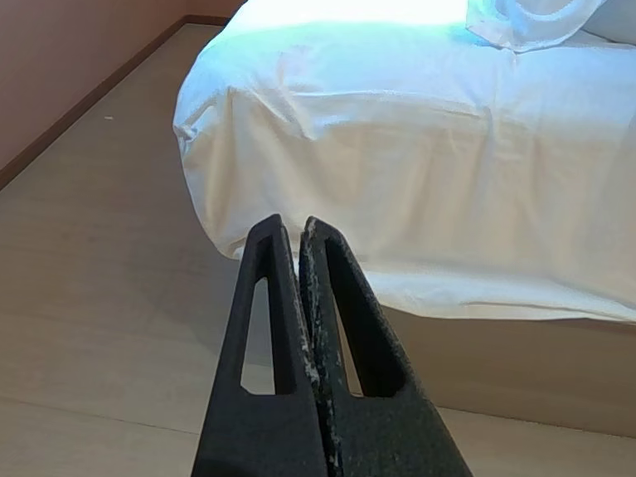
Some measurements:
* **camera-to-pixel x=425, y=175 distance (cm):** 63.8
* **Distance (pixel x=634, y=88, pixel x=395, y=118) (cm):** 25.5
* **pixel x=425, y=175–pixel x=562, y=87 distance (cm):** 16.9
